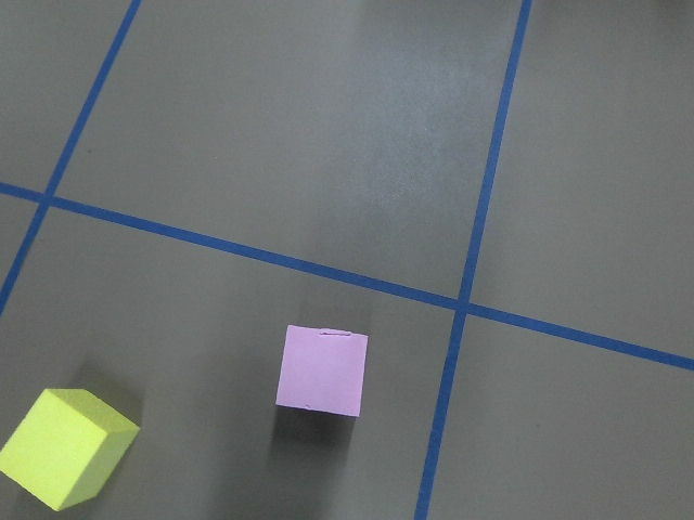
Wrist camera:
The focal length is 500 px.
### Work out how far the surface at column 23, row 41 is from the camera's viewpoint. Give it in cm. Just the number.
51.5

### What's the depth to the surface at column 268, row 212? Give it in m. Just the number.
0.470

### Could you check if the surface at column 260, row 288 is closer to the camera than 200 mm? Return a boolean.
False

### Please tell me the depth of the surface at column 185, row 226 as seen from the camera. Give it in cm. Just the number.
46.6

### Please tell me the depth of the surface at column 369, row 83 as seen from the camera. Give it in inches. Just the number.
19.8

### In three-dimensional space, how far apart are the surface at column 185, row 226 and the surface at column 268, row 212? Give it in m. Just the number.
0.077

